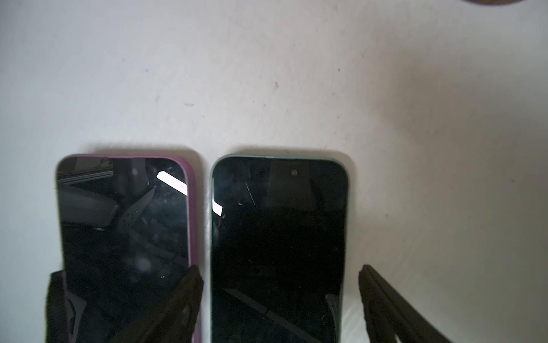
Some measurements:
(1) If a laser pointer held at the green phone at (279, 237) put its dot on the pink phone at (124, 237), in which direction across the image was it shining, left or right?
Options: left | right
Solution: left
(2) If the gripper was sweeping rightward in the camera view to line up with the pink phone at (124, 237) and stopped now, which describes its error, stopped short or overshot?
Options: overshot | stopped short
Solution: overshot
